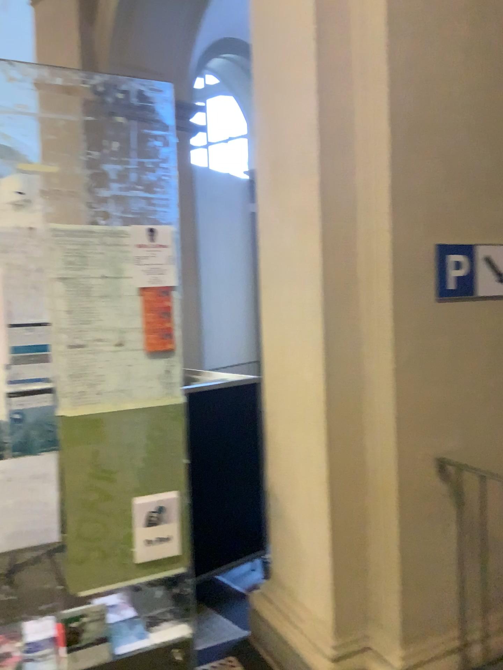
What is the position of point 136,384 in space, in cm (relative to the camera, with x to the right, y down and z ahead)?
(-40, 20, 194)

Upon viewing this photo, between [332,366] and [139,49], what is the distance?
3.11 m

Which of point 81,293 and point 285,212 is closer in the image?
point 81,293

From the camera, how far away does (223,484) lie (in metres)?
3.05

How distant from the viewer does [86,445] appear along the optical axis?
6.15 feet

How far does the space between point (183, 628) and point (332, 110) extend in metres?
2.06

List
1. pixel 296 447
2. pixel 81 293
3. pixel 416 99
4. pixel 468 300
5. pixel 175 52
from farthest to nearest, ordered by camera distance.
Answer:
1. pixel 175 52
2. pixel 296 447
3. pixel 468 300
4. pixel 416 99
5. pixel 81 293

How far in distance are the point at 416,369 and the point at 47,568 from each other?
272cm

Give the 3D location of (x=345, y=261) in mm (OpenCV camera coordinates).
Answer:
(370, -256, 2164)

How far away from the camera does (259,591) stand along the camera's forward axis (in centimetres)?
274

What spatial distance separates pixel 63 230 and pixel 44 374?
18.6 inches

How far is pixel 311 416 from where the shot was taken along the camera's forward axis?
230 cm

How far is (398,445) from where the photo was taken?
6.94ft

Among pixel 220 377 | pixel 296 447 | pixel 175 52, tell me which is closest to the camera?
pixel 296 447

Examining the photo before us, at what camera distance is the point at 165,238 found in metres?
1.92

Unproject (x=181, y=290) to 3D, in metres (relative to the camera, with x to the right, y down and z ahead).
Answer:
(-0.52, -0.28, 4.13)

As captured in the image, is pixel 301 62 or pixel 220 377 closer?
pixel 301 62

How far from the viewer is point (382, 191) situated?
83.4 inches

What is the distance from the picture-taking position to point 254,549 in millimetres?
3168

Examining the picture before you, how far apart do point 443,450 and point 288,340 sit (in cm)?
77

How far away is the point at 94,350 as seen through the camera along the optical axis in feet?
6.16

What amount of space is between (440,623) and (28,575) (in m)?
2.38

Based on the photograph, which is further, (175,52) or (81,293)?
(175,52)
